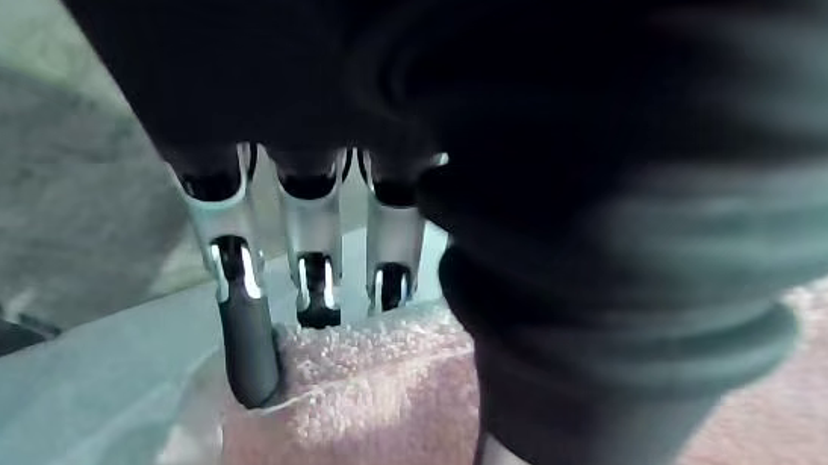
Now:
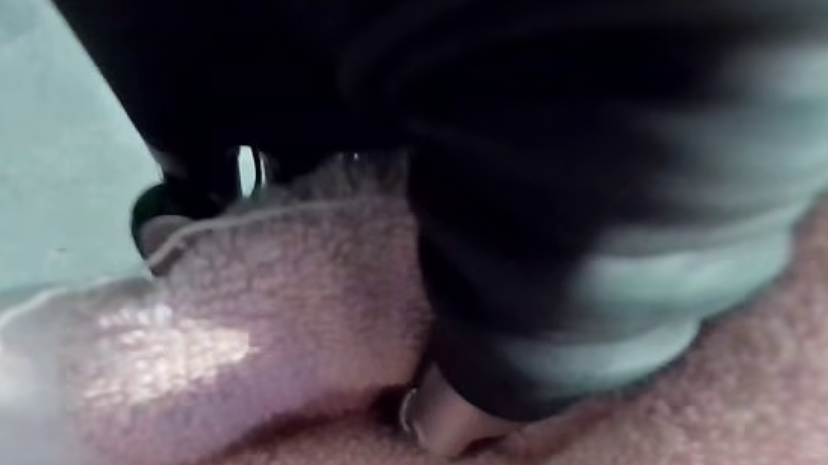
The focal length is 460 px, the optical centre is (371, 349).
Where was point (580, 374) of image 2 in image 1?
moved
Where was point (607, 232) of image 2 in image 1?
on the gripper
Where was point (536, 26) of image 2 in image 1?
on the gripper
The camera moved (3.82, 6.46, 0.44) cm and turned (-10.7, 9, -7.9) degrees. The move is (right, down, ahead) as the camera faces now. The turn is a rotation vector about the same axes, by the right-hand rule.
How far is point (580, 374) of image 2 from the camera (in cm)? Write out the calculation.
In image 1: it moved, so can't triangulate
Depth by eye ≈ 7.2 cm
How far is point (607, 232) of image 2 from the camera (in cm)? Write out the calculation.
In image 1: it moves with the camera, so can't triangulate
Depth by eye ≈ 5.5 cm
